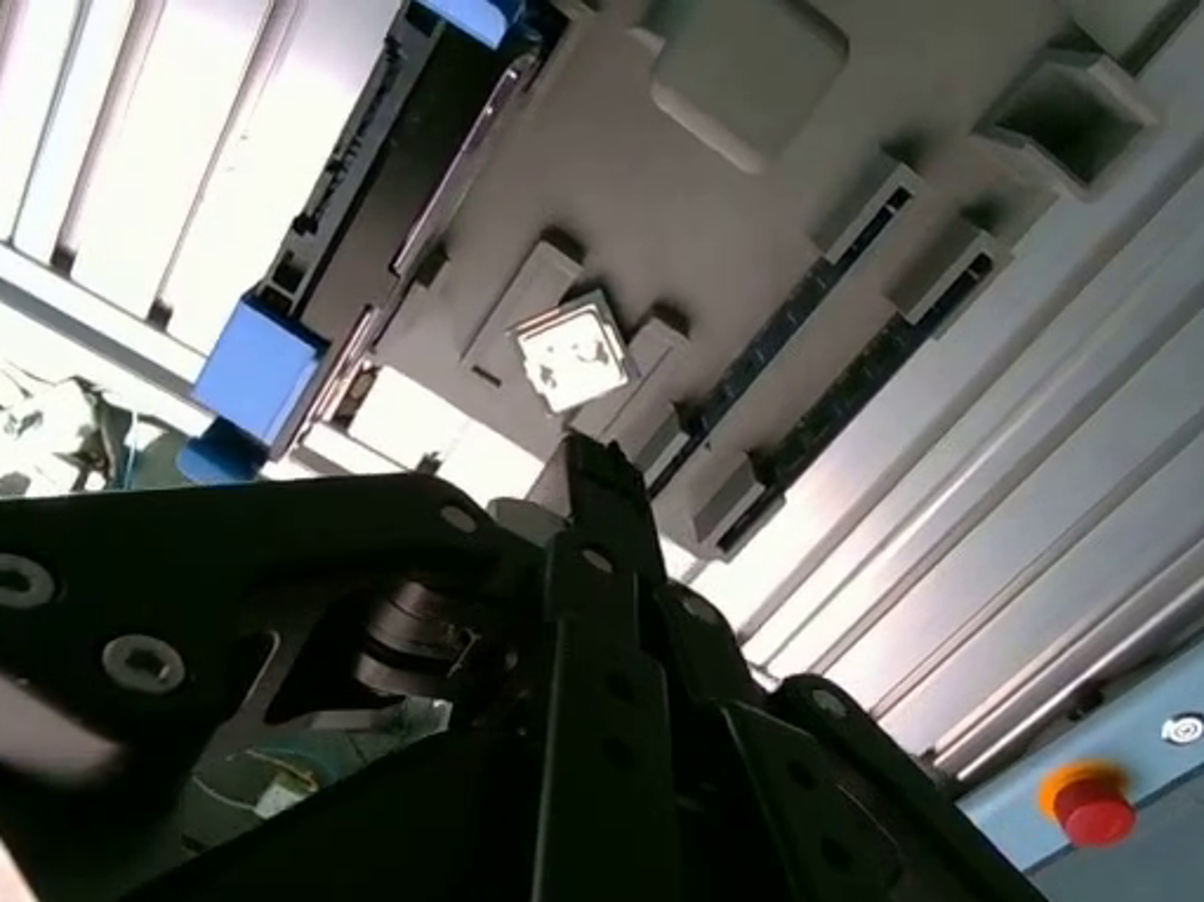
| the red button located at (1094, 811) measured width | 27 millimetres |
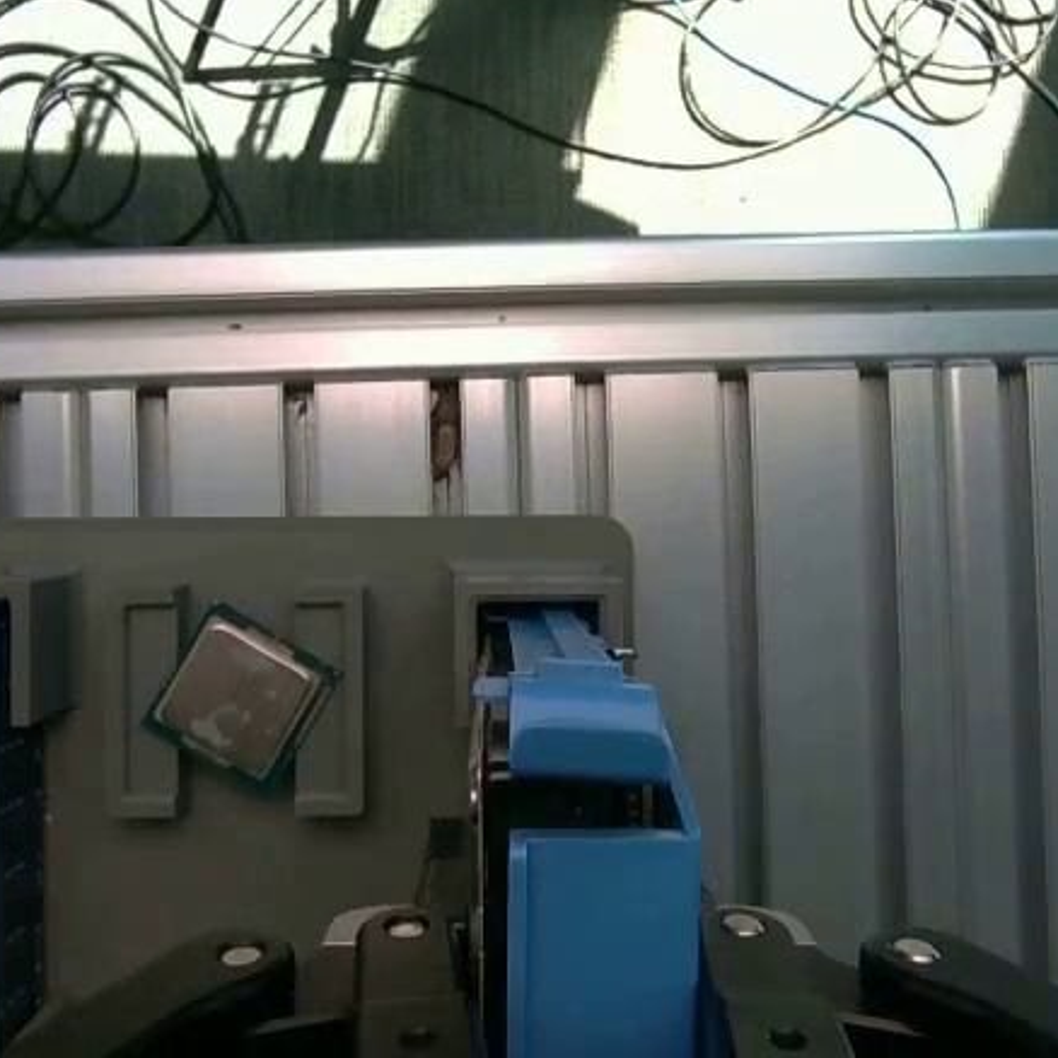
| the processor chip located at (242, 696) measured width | 36 millimetres |
